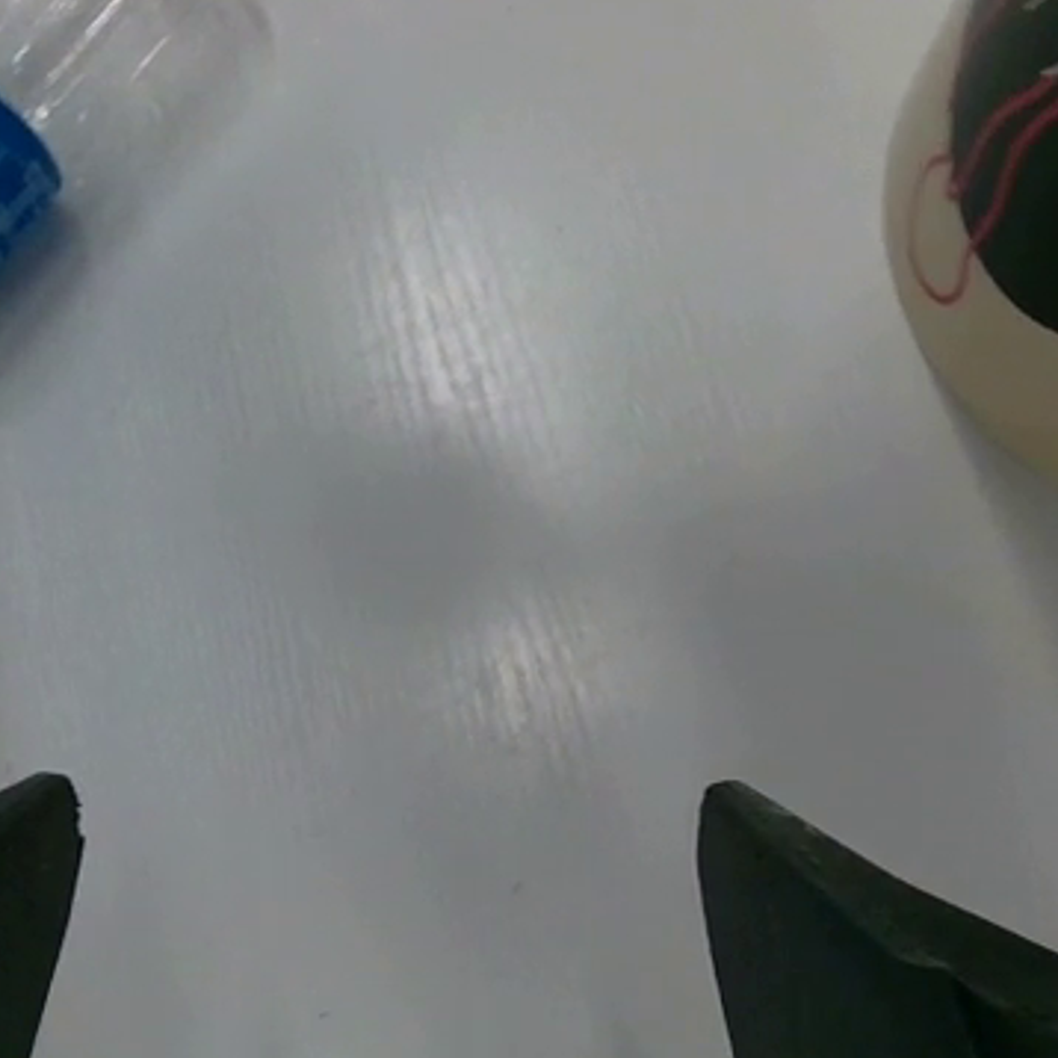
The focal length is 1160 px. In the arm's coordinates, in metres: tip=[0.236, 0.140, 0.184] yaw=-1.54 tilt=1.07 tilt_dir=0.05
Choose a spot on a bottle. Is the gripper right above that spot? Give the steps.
Bottle: at (36, 42)
Where the gripper would land: (439, 850)
Offset right in the picture ≈ -0.129 m
Offset up in the picture ≈ 0.256 m
Picture right, in the arm's axes = (cos(yaw), sin(yaw)) = (cos(-1.54), sin(-1.54)) = (0.031, -1.000)
Picture up, in the arm's axes = (-sin(yaw), cos(yaw)) = (1.000, 0.031)
Move = offset right × picture right + offset up × picture up = -0.129 × (0.031, -1.000) + 0.256 × (1.000, 0.031) = (0.252, 0.137) m
New position = tip + move = (0.236, 0.140) + (0.252, 0.137) = (0.488, 0.277) m
Length of the move = √(0.252² + 0.137²) = 0.287 m
Lined up (within 0.02 m)? 0.287 ≥ 0.02, so no
